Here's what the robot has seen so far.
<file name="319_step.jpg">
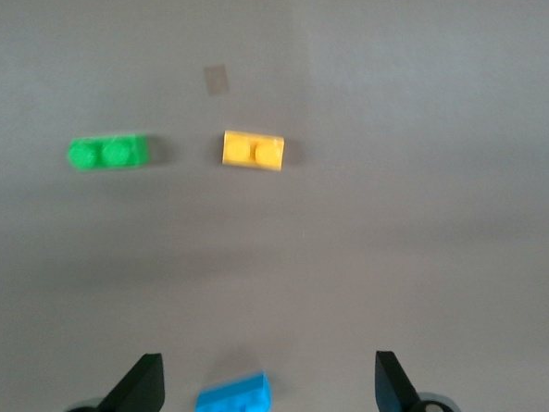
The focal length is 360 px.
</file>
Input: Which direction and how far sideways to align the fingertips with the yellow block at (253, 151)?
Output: Just about 3.3 centimeters to the left.
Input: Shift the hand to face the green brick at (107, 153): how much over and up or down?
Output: 17.3 centimeters to the left and 11.4 centimeters up, roughly.
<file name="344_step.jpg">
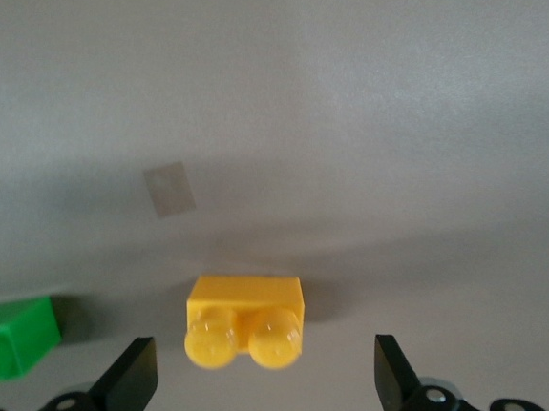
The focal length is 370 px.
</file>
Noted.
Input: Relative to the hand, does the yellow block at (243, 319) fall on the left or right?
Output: Looks like left.
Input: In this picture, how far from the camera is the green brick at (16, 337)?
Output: The camera is 19.6 centimeters from the green brick at (16, 337).
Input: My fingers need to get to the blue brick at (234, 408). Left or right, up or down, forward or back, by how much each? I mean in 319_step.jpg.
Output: Travel 6.5 centimeters to the left, 19.6 centimeters down and 27.0 centimeters forward.
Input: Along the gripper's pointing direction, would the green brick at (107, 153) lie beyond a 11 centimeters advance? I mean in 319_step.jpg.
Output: Yep
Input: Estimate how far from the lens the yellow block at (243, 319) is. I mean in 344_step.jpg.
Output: About 20.1 centimeters.
